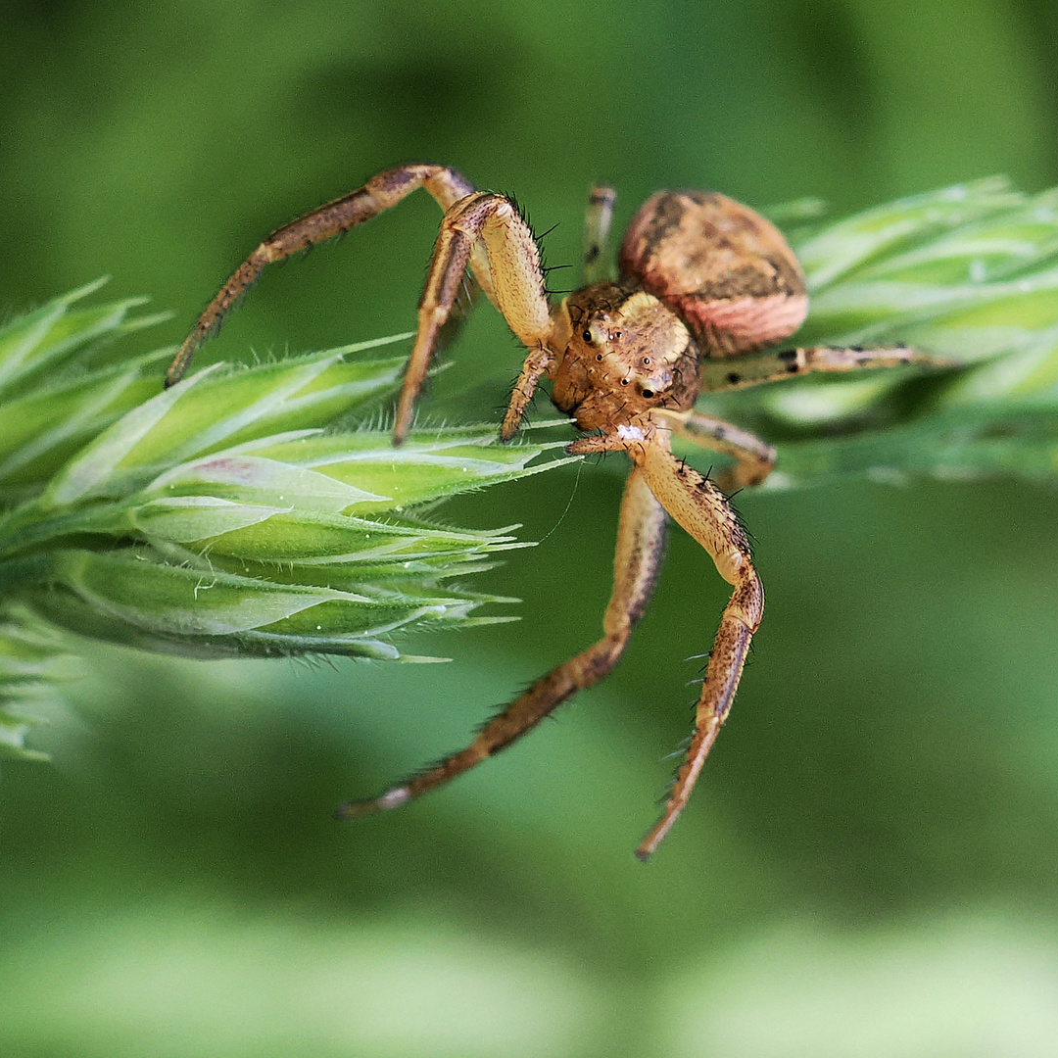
Let me check the distance from pixel (97, 851) to pixel (505, 665). (in cm) Round it. Number only.

1

Need depth of pixel (505, 665) from the camera. (in cm) Round it. Number only.

3

Need depth of pixel (43, 123) from the camera. (in cm) Round it. Number only.

3

depth of the crab spider seen at (610, 400)
(in cm) Round it. Number only.

2

Pixel (685, 869) is how far from the camera (cm)? Round it. Number only.

3

Give the depth of pixel (97, 851) relative to the camera. (in cm) Round it. Number only.

3

